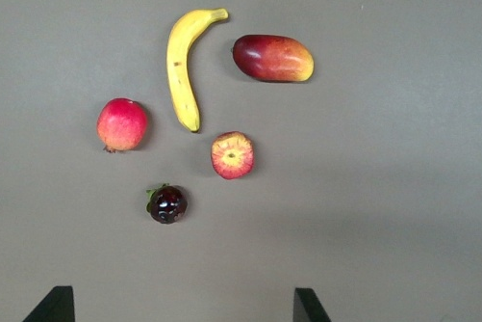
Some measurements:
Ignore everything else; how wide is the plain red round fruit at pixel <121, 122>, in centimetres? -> It measures about 7.2 centimetres.
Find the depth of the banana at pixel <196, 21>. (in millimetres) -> 557 millimetres from the camera.
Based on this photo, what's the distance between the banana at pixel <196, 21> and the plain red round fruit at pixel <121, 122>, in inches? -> 7.4 inches
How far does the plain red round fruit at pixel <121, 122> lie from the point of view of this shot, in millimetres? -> 550 millimetres.
